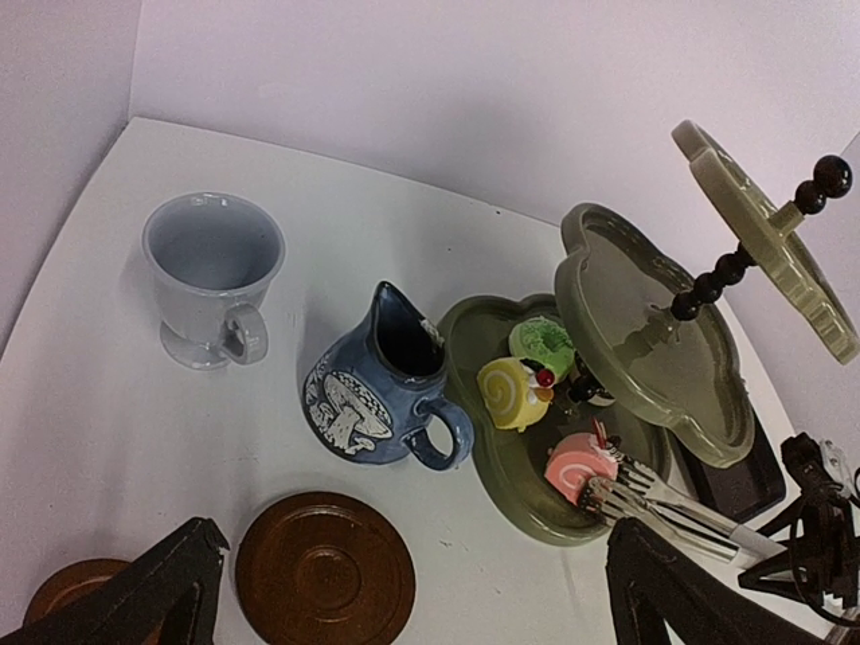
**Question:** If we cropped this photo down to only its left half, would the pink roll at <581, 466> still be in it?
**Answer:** no

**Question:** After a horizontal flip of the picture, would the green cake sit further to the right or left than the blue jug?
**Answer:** left

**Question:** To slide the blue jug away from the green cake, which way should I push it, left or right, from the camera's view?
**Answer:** left

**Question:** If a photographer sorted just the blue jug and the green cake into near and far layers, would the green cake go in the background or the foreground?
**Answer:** the background

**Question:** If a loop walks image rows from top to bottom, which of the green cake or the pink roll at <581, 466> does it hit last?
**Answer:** the pink roll

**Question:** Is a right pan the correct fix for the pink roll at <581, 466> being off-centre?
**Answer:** yes

